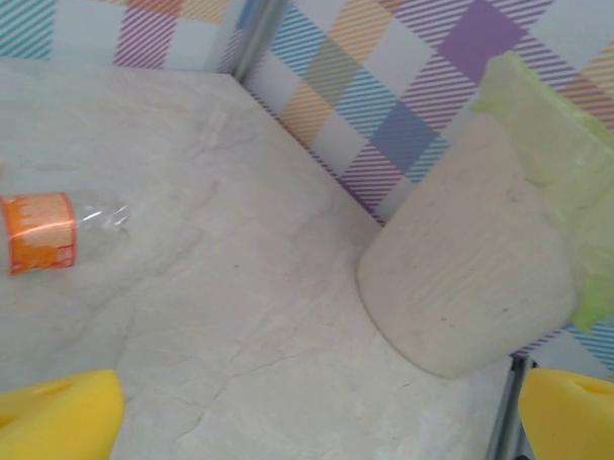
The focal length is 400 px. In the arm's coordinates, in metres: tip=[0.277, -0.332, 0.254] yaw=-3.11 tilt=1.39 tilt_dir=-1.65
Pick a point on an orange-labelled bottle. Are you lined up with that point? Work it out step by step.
Orange-labelled bottle: at (40, 232)
Spot straight below the gripper: below the image
Offset right in the image ≈ -0.127 m
Offset up in the image ≈ 0.174 m
Image right, in the arm's axes = (cos(yaw), sin(yaw)) = (cos(-3.11), sin(-3.11)) = (-1.000, -0.032)
Image up, in the arm's axes = (-sin(yaw), cos(yaw)) = (0.032, -1.000)
Move = offset right * image right + offset up * image up = -0.127 * (-1.000, -0.032) + 0.174 * (0.032, -1.000) = (0.133, -0.170) m
New position = tip + move = (0.277, -0.332) + (0.133, -0.170) = (0.410, -0.502) m
Length of the move = sqrt(0.133^2 + (-0.170)^2) = 0.216 m
Lined up (within 0.02 m)? 0.216 >= 0.02, so no
